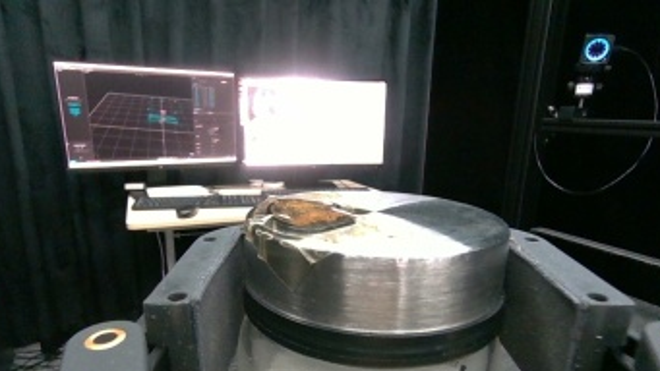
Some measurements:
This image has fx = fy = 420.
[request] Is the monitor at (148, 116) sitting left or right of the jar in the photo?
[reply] Left.
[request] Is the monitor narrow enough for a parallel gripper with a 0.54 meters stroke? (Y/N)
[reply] Y.
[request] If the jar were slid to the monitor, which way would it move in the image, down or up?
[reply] Up.
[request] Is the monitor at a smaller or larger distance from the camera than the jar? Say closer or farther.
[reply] Farther.
